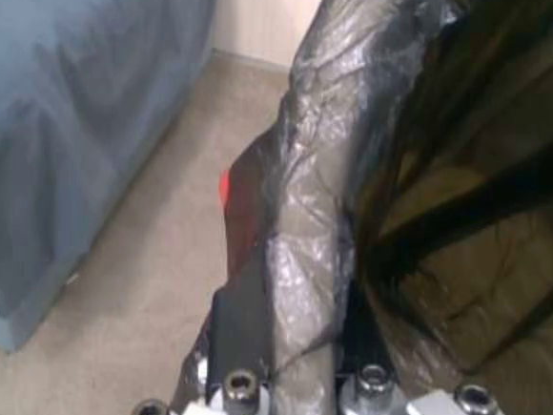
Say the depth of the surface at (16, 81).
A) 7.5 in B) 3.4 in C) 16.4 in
C)
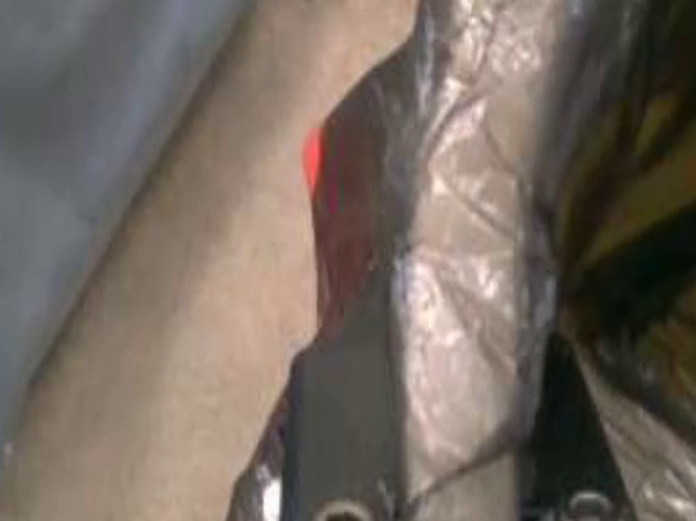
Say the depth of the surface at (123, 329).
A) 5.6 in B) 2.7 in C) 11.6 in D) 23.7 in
D)
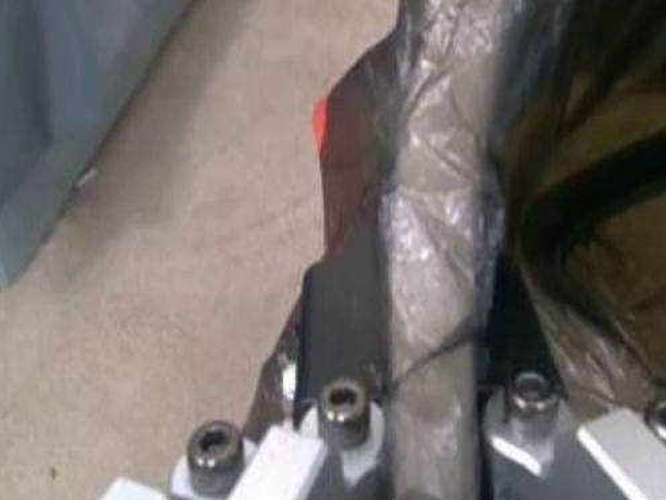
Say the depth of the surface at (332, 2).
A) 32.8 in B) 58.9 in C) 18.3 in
A)
